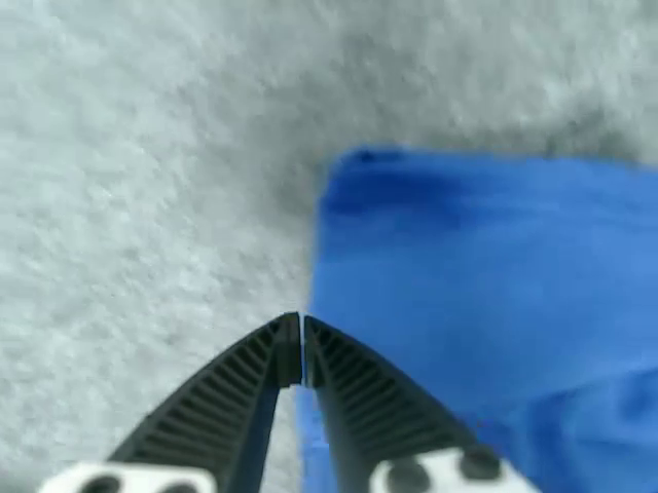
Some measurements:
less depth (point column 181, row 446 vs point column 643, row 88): point column 181, row 446
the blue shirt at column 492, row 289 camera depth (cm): 14.7
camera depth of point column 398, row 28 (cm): 14.9
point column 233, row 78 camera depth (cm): 15.4
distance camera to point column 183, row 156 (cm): 15.8
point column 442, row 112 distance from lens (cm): 15.1
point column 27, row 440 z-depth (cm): 17.7
